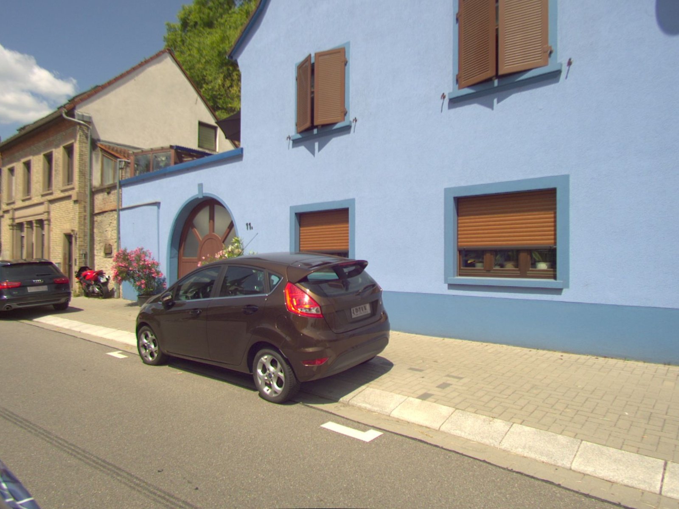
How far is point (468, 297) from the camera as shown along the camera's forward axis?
21.9 feet

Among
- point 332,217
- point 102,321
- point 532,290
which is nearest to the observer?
point 532,290

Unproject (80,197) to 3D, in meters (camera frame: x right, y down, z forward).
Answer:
(-9.86, -2.10, 15.87)

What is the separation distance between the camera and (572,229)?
5.76m

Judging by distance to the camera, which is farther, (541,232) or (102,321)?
(102,321)

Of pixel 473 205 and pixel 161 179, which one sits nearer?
pixel 473 205

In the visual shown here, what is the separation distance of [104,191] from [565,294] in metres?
15.5

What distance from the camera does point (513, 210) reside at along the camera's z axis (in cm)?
640

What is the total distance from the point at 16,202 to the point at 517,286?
75.3 ft

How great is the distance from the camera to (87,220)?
1598cm

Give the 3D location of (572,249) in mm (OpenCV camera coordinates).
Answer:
(3117, -66, 5753)

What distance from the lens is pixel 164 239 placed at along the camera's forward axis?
1262 centimetres

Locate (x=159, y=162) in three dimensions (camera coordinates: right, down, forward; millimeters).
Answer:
(-5708, -2842, 13302)

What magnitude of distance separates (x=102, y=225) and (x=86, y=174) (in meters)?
2.26

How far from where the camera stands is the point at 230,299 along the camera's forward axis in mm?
4731

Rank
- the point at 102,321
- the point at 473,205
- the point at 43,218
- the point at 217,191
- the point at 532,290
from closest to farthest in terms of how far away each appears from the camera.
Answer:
the point at 532,290 < the point at 473,205 < the point at 102,321 < the point at 217,191 < the point at 43,218

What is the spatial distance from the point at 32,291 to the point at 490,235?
10.7 meters

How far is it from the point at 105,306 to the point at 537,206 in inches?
472

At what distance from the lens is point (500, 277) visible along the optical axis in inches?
254

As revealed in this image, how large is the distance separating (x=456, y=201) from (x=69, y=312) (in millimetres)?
10462

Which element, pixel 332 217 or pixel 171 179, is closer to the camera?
pixel 332 217

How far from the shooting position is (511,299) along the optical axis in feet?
20.5

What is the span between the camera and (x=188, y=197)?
38.8 ft
